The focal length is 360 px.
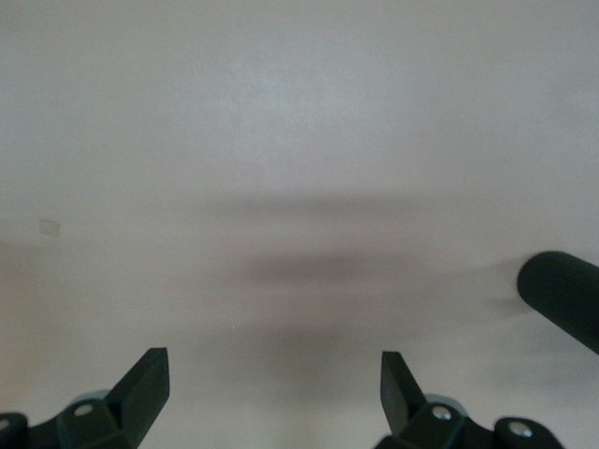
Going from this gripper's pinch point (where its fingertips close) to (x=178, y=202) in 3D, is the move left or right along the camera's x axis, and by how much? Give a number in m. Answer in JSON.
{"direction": "left", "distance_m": 0.164}

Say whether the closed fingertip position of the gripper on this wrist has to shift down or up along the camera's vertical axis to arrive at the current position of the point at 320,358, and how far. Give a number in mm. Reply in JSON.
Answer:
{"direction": "down", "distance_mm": 149}

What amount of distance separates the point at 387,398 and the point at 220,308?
0.45 m

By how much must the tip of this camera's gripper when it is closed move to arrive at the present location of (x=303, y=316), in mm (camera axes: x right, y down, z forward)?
(14, 78, 388)

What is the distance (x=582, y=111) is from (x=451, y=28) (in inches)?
8.48

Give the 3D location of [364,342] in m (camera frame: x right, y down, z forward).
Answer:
(0.097, 0.182, 0.563)

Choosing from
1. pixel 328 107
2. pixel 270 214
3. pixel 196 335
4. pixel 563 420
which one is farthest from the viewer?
pixel 563 420

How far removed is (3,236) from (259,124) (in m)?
0.41

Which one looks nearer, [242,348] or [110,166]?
[110,166]

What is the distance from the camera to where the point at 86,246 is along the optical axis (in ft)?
1.72

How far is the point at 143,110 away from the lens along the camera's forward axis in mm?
484

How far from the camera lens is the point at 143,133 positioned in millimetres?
490

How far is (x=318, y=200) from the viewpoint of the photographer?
1.683 feet

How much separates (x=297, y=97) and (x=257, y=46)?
8.2 cm

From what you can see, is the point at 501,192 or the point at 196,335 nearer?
the point at 501,192

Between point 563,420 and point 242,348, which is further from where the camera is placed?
point 563,420

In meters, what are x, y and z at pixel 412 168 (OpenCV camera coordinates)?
(0.154, -0.080, 0.504)

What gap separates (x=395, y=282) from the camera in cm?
54.1

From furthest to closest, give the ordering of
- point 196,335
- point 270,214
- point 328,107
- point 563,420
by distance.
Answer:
1. point 563,420
2. point 196,335
3. point 270,214
4. point 328,107

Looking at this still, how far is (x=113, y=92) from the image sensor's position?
1.568 ft

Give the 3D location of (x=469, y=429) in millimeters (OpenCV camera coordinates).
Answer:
(48, 59, 103)

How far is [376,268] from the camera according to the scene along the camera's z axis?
536mm

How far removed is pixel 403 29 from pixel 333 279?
0.35m

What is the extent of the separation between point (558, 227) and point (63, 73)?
721 millimetres

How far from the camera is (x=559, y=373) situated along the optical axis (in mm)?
579

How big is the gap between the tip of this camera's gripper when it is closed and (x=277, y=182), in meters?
0.36

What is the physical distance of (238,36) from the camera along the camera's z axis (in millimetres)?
464
